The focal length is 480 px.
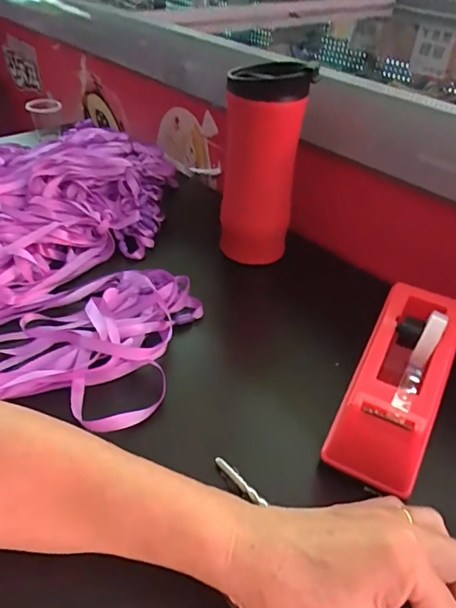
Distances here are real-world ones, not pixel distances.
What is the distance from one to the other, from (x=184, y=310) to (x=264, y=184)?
150 millimetres

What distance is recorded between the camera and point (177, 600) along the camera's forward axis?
10.22 inches

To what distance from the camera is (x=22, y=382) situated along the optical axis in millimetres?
362

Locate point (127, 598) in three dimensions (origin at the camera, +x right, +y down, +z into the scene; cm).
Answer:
(-5.5, 16.0, 26.0)

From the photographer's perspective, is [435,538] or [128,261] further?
[128,261]

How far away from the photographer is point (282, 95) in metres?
0.419

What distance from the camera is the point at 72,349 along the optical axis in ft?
1.264

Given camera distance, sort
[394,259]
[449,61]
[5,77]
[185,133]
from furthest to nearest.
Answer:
[449,61] > [5,77] > [185,133] > [394,259]

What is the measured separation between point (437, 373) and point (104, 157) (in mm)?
436

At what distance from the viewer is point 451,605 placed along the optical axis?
0.230m

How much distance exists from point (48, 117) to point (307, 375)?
1.893 feet

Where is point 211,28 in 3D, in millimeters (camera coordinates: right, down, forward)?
(-35, -587, 1016)

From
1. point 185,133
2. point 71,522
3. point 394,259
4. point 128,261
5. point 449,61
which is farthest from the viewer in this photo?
point 449,61

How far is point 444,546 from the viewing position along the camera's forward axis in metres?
0.254

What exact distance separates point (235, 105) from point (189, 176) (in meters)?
0.303

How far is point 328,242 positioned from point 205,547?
0.462 metres

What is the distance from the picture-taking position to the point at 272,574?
0.731ft

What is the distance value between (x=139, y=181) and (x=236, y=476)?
1.263 feet

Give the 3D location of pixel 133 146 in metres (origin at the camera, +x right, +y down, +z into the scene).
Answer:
(-0.121, -0.201, 0.608)

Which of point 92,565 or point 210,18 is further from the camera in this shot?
point 210,18

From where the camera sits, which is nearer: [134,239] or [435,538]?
[435,538]

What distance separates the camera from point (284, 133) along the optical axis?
436mm

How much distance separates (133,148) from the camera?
60.6cm
